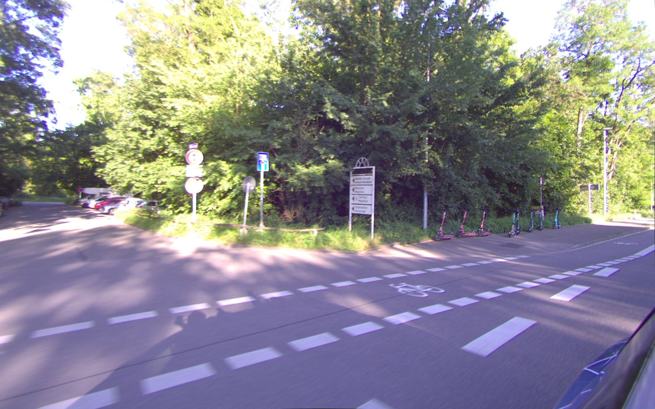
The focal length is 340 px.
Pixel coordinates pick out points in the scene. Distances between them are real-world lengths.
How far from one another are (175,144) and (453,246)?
14403mm

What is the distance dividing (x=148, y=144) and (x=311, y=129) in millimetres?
8632

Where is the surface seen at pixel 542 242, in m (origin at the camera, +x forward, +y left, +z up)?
(12.90, -8.36, -1.52)

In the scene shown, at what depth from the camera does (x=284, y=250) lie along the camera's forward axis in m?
10.2

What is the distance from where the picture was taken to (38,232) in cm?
1515

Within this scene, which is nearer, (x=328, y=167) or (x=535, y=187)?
(x=328, y=167)

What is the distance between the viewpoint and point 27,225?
61.3ft

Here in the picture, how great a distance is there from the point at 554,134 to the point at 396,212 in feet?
52.2

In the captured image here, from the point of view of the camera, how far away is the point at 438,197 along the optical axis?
14.4 meters

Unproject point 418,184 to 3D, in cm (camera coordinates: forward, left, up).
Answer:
(1542, -435, 70)

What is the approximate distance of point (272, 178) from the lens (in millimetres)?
14600

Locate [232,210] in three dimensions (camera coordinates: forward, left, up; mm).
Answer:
(15524, 4149, -435)

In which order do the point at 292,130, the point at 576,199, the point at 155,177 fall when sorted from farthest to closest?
the point at 576,199
the point at 155,177
the point at 292,130

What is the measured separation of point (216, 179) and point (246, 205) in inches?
111

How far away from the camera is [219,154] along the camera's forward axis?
1448cm

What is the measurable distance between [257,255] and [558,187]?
24.7 m

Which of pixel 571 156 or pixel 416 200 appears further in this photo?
pixel 571 156

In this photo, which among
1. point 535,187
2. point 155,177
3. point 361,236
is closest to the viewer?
point 361,236

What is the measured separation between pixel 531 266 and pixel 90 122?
5722 cm

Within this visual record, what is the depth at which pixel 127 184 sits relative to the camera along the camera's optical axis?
18014 mm

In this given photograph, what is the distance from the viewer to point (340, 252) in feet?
32.7

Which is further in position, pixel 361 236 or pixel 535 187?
pixel 535 187

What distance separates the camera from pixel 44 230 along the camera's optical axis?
15723mm
